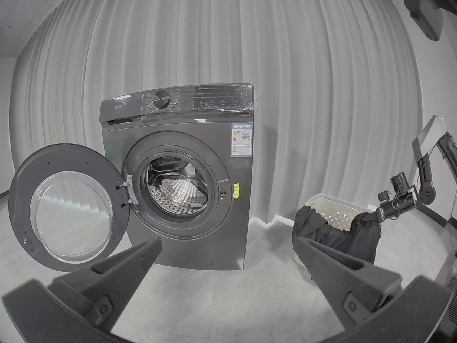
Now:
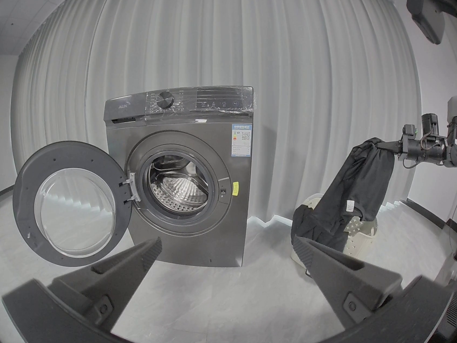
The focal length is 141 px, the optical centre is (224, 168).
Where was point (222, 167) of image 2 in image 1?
[222, 168]
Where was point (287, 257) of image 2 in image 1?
[290, 259]
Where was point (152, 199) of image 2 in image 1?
[151, 202]
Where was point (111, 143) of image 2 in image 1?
[107, 144]
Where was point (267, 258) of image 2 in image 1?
[269, 260]
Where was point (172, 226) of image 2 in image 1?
[171, 229]
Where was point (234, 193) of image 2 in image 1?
[235, 195]
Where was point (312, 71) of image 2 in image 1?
[313, 69]
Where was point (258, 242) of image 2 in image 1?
[260, 244]
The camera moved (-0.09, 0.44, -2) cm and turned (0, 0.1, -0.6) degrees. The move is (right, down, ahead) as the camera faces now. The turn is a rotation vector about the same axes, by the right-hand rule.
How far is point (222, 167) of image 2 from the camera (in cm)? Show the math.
Match in image 1: (222, 168)
Lens distortion: small
Corrected for the turn = (222, 168) rotated by (0, -0.1, 0.6) degrees = (222, 168)
Disparity in y = 168 - 167 = 1 px, too small to triangulate
Depth ~ 50.5 cm
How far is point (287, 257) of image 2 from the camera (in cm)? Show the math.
Match in image 1: (290, 259)
Lens distortion: too large to triangulate
Depth ~ 70.7 cm
